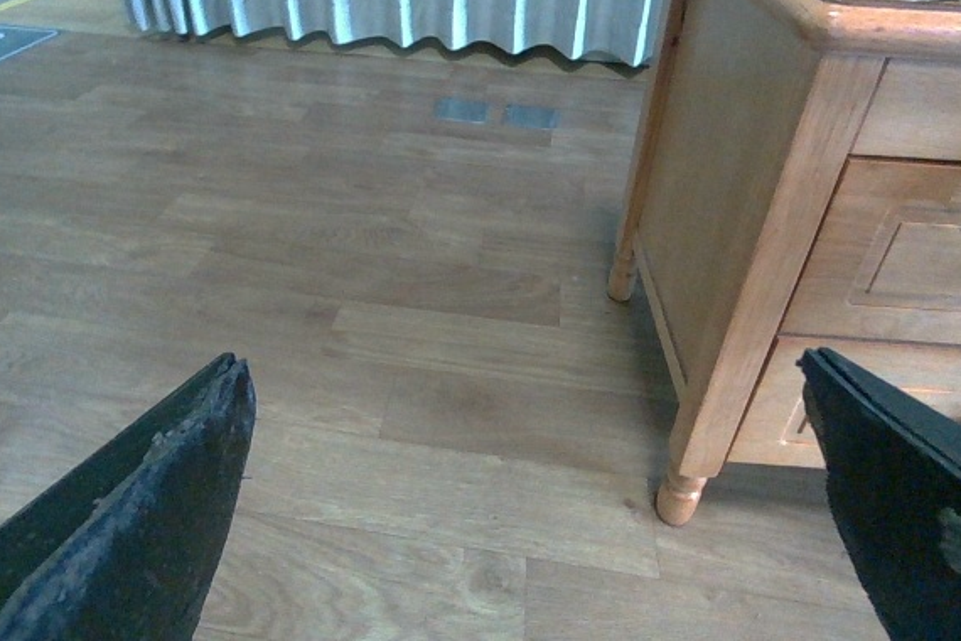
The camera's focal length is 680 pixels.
[request] Sideways move to line up with the drawer located at (931, 110), please.
[reply] It's 27.9 cm to the right.
[request] How much does the wrist need to advance for the fingertips to be even with the drawer located at (931, 110)?
[reply] I'd say 30.9 cm.
